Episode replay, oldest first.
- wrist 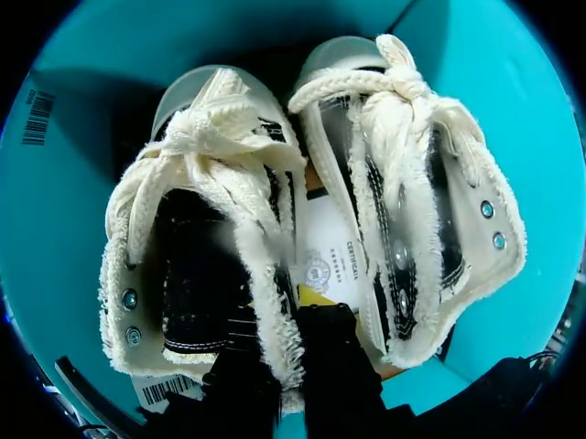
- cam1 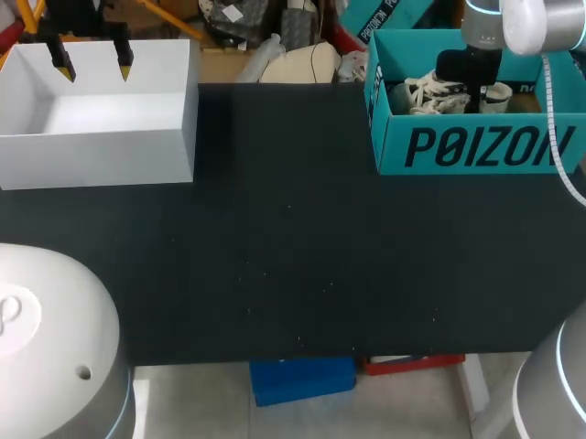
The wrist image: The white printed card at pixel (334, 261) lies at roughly 15.0 centimetres from the camera.
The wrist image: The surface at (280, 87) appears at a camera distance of 12.9 centimetres.
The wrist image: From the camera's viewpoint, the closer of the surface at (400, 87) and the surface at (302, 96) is the surface at (400, 87).
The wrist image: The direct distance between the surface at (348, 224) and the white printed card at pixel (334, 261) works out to 3.3 centimetres.
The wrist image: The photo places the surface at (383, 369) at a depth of 15.7 centimetres.
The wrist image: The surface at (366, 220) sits 8.2 centimetres from the camera.
